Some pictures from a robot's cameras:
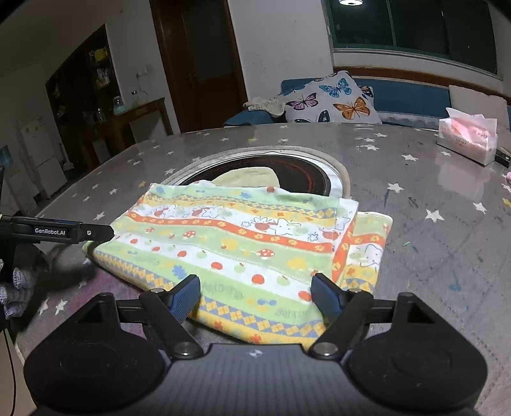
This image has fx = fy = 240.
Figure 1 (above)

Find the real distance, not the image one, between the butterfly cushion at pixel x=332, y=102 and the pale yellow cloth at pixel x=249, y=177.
roughly 133 cm

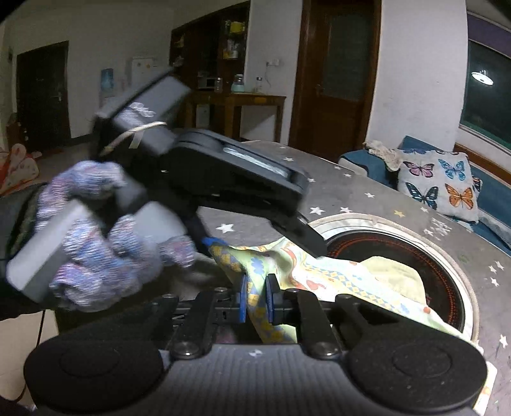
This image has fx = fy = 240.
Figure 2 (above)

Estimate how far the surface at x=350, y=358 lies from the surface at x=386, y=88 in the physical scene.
roughly 216 cm

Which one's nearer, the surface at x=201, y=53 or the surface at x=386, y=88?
the surface at x=386, y=88

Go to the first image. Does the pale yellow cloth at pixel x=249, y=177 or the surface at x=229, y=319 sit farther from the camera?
the pale yellow cloth at pixel x=249, y=177

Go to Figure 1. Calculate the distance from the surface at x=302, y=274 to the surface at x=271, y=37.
roughly 210 cm

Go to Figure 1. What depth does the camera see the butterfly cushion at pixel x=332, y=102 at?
roughly 135 cm

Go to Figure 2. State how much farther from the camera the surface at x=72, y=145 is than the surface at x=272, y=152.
roughly 257 cm

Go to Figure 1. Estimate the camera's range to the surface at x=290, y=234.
roughly 21 cm

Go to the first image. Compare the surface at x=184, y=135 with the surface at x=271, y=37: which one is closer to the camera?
the surface at x=184, y=135

